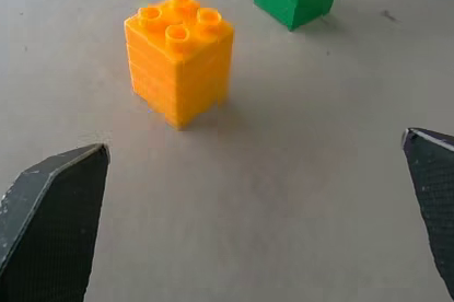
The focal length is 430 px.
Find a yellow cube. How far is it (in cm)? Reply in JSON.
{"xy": [177, 55], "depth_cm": 15.4}
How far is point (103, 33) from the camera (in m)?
0.218
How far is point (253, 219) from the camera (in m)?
0.157
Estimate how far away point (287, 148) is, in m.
0.177
